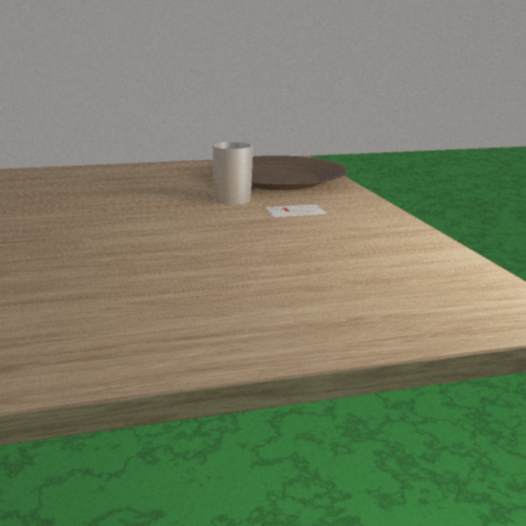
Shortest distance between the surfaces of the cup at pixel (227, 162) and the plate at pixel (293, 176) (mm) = 15
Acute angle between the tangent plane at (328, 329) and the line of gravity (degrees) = 90
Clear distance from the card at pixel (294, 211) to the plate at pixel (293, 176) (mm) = 58
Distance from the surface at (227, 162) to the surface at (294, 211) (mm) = 131
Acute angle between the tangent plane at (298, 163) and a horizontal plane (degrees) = 21
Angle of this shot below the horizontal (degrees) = 20
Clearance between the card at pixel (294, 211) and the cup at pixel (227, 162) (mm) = 42
